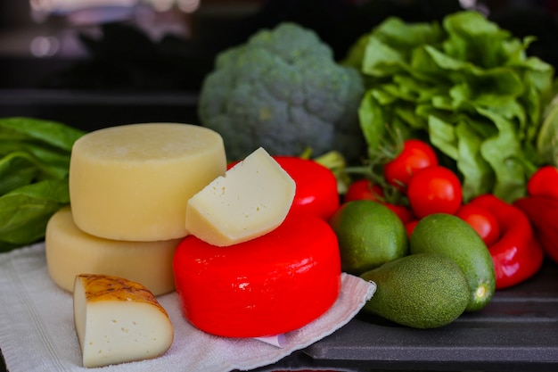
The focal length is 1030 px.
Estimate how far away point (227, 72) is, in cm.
119.5
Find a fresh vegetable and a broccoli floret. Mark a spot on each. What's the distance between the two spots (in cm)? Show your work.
Fresh vegetable: pixel (456, 96), depth ≈ 109.4 cm
Broccoli floret: pixel (283, 95), depth ≈ 115.0 cm
Gap across the image ≈ 18.5 cm
Depth gap = 115.0 − 109.4 = 5.6 cm
Straight-line distance = √(gap across the image² + depth gap²) = √(18.5² + 5.6²) = 19.3 cm
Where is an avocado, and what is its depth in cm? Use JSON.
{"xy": [418, 291], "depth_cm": 85.2}
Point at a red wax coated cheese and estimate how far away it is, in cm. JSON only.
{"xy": [260, 279], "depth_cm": 82.7}
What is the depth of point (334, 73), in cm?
116.5
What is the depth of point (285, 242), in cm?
85.9
